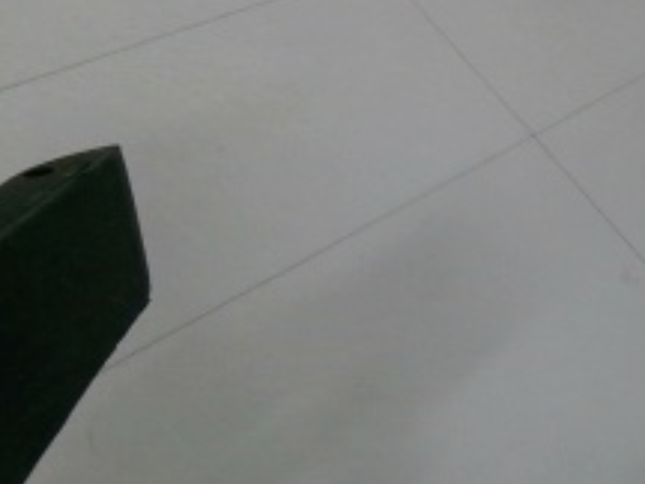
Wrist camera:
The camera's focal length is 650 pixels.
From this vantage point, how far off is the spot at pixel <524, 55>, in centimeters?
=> Maybe 23 centimeters.
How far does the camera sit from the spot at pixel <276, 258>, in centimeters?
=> 19 centimeters from the camera.
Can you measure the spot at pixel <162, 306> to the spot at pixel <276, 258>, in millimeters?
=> About 33 millimeters.
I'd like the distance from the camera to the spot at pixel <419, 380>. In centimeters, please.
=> About 17 centimeters from the camera.
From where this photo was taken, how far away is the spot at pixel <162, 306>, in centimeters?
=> The camera is 18 centimeters from the spot at pixel <162, 306>.
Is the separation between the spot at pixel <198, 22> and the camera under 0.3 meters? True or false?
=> True
